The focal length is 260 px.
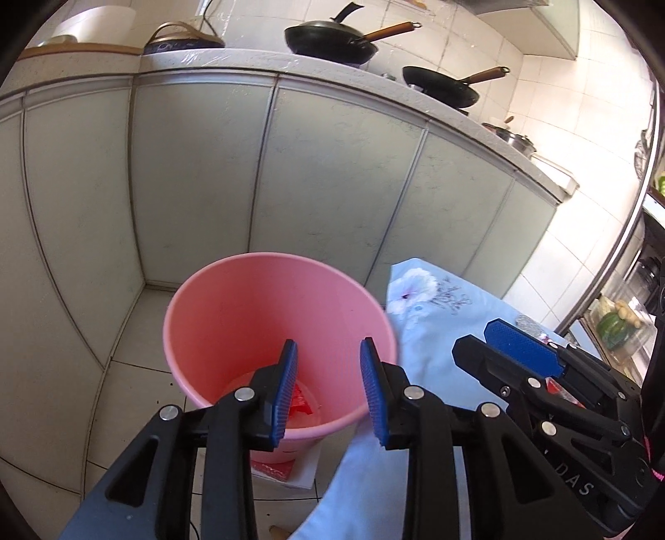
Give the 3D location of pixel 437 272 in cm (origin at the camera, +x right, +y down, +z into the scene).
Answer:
(16.6, -1.4, 37.1)

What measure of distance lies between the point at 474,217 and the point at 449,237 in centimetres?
11.6

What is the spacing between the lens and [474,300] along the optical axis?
0.350 m

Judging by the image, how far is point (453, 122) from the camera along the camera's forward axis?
1.730ft

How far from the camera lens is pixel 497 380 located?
0.093 metres

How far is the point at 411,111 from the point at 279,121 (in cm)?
32.7

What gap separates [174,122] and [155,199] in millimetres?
222

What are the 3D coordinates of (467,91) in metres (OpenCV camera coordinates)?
(0.469, -0.649, 0.596)

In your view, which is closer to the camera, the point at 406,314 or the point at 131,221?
the point at 406,314

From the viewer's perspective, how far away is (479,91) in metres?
0.887

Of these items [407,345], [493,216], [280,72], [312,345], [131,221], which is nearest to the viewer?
[407,345]

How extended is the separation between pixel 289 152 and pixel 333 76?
0.219 meters

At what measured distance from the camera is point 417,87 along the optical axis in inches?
21.90

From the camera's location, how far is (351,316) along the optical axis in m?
0.307

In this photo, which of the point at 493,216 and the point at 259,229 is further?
the point at 493,216

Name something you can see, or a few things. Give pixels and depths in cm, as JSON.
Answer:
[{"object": "light blue flowered cloth", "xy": [432, 332], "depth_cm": 28.0}, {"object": "red-and-white paper", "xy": [287, 470], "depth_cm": 30.1}, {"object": "pink bin", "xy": [233, 316], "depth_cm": 31.4}]

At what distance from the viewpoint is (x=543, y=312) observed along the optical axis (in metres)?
0.833

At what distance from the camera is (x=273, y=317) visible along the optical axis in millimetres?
350
